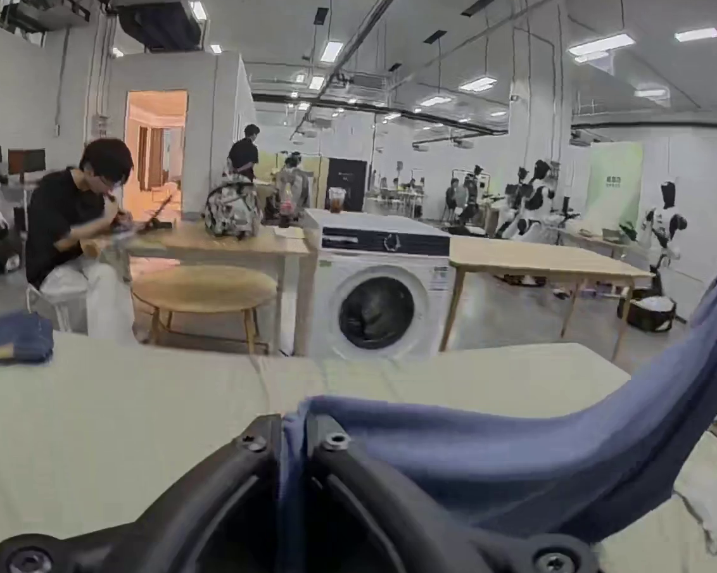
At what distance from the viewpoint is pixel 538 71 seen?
5.689m

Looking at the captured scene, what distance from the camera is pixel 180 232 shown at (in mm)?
1492

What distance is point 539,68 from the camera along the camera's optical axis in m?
5.674

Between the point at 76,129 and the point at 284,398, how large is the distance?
5.985m

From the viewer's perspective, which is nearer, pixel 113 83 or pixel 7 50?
pixel 7 50

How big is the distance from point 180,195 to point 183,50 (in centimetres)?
265.4

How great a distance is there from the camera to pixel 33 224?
1.111 metres

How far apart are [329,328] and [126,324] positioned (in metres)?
0.900

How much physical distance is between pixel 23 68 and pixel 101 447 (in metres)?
6.063

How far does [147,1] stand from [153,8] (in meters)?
0.145

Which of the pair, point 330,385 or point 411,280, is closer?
point 330,385

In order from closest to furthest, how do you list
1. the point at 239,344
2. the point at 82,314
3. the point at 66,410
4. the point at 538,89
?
1. the point at 66,410
2. the point at 82,314
3. the point at 239,344
4. the point at 538,89

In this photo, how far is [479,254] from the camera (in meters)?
1.829

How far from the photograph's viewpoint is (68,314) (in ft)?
4.161

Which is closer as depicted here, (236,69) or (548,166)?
(548,166)

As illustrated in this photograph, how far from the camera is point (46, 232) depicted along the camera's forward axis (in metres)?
1.126

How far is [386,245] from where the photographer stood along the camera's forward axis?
4.903ft

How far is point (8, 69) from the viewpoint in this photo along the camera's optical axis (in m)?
2.657

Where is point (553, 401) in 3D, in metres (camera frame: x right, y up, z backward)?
(0.532, -0.309, -0.870)

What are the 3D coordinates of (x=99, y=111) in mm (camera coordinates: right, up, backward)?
(-4214, 2922, -4427)

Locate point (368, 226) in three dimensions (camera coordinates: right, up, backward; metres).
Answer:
(0.046, 0.246, -1.491)

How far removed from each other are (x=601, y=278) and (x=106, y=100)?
7027 millimetres

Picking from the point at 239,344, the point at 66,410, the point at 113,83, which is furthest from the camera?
the point at 113,83
